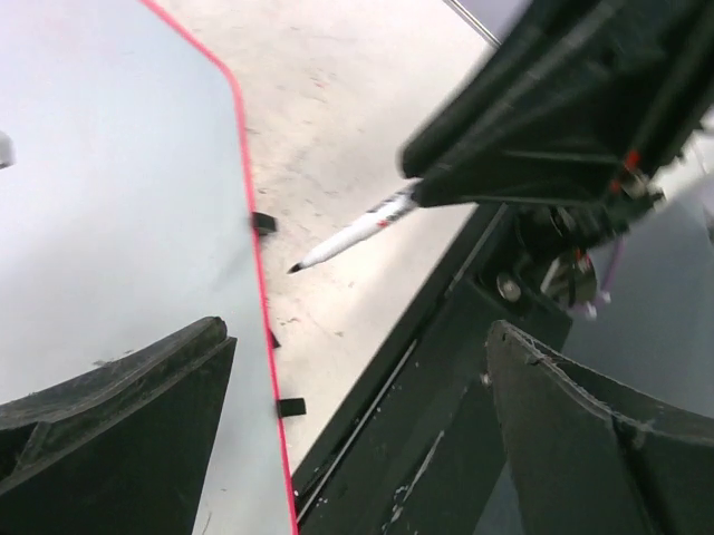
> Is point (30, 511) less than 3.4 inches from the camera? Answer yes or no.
yes
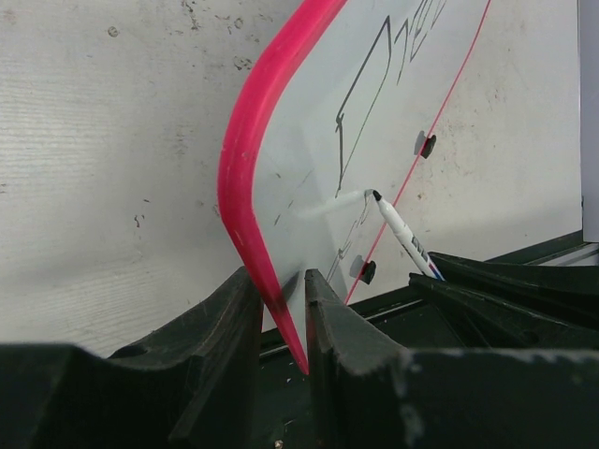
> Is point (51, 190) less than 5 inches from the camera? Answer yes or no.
no
